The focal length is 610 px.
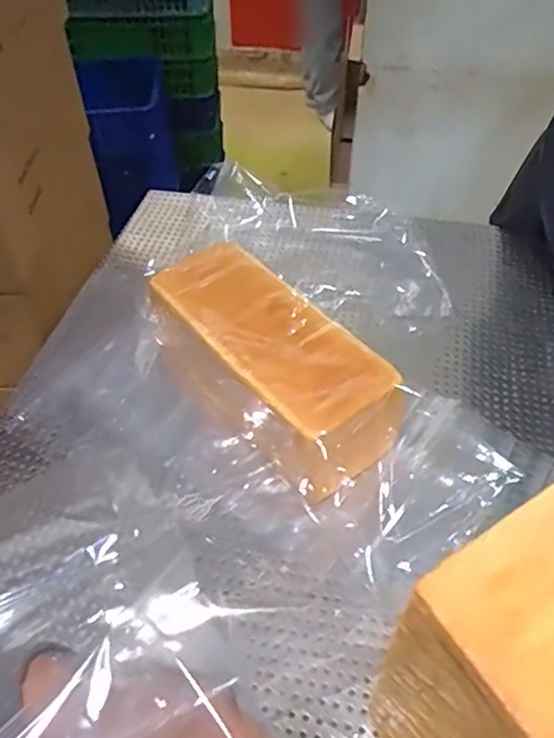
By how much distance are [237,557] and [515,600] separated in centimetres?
42.4

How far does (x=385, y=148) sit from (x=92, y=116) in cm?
82.1

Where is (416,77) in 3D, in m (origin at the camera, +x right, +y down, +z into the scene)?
(0.365, -0.760, 1.575)

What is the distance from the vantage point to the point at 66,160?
122.6 cm

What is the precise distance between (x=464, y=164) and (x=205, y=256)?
1186 mm

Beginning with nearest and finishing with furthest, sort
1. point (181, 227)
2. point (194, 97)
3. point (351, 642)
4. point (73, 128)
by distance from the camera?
1. point (351, 642)
2. point (181, 227)
3. point (73, 128)
4. point (194, 97)

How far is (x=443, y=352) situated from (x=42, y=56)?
0.85 m

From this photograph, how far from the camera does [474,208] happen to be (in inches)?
70.71

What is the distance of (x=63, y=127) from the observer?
118.2cm

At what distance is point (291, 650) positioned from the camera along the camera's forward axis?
0.61 m

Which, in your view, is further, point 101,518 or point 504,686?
point 101,518

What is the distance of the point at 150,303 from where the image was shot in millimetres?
829

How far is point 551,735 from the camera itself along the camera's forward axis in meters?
0.25

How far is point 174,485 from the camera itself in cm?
72.5

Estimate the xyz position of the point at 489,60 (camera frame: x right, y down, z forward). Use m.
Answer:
(0.540, -0.782, 1.535)

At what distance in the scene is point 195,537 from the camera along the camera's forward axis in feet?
2.21

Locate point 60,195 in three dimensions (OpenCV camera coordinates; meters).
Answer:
(-0.439, -0.352, 1.222)

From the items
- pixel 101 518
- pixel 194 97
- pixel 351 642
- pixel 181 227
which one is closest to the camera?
pixel 351 642

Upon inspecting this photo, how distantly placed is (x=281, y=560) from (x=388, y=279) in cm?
50.6

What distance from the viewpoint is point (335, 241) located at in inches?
42.44

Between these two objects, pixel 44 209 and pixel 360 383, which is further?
pixel 44 209

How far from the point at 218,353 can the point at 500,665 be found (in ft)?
1.62

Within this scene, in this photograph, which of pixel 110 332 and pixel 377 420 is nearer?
pixel 377 420
